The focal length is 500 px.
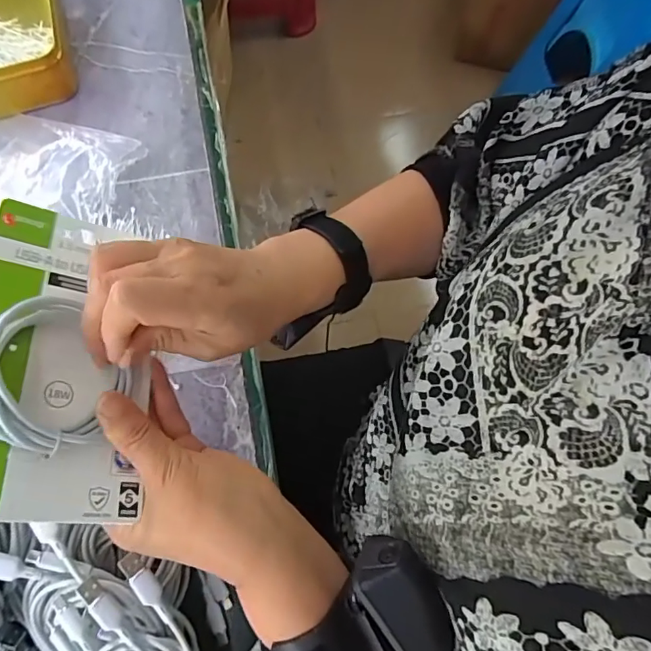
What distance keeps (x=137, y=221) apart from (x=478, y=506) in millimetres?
385

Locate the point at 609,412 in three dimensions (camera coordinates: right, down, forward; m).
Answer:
(0.112, 0.034, 0.224)

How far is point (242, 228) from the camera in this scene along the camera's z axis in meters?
1.290

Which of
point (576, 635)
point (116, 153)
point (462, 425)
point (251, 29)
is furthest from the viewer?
point (251, 29)

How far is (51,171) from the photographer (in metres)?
0.451

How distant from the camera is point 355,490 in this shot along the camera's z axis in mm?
455

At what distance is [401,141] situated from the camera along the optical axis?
1.562 meters

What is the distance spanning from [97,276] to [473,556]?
0.724 feet

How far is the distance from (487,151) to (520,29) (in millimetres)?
1371

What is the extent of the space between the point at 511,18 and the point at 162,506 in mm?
1619

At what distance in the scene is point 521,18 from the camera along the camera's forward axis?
1423 mm

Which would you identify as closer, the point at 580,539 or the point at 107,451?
the point at 580,539

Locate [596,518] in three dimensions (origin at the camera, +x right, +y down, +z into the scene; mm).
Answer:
(102, 74, 216)

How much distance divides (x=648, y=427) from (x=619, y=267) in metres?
0.069

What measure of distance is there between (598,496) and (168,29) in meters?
0.616

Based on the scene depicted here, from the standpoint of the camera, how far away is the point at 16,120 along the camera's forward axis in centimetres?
49.4

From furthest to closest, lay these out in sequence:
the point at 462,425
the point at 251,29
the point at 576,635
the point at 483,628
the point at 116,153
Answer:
the point at 251,29, the point at 116,153, the point at 462,425, the point at 483,628, the point at 576,635

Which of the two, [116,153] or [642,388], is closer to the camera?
[642,388]

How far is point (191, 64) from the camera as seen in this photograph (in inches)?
21.48

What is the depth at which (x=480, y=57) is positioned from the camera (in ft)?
5.090

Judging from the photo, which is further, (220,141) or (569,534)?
(220,141)

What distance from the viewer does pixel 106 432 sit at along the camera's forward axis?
0.795 feet

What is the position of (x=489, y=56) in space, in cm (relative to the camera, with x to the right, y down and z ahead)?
(47.2, -80.8, 154.4)
